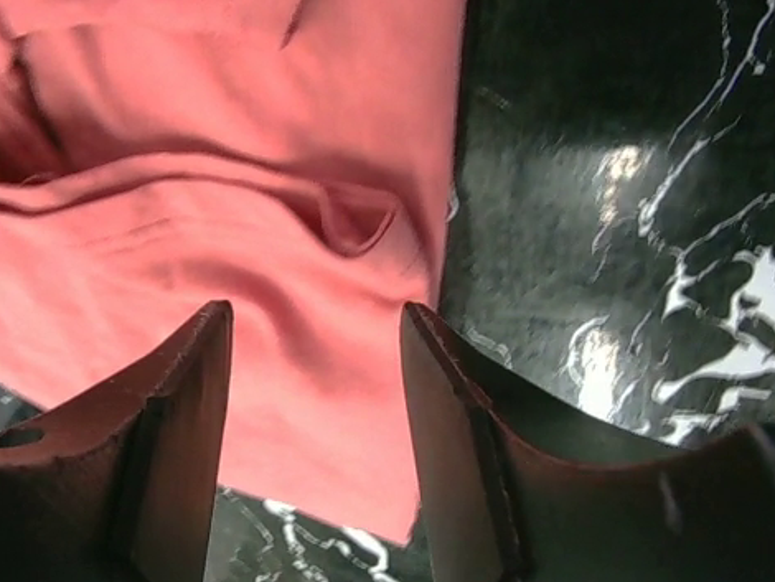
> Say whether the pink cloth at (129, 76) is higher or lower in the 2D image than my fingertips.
higher
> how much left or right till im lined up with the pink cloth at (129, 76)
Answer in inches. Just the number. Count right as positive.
-2.1
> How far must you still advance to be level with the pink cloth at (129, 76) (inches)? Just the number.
2.8
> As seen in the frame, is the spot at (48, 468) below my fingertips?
yes
